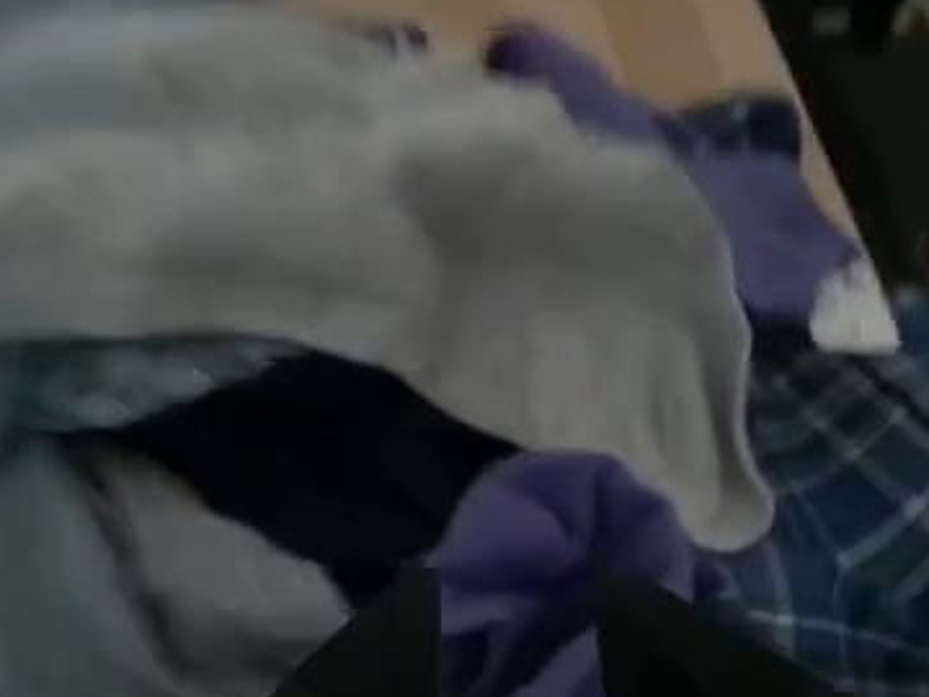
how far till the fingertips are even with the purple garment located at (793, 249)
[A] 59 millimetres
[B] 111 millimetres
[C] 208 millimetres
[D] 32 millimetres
[C]
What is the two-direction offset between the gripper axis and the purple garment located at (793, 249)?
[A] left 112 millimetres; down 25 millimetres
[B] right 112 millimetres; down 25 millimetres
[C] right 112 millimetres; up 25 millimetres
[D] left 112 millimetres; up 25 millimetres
[C]
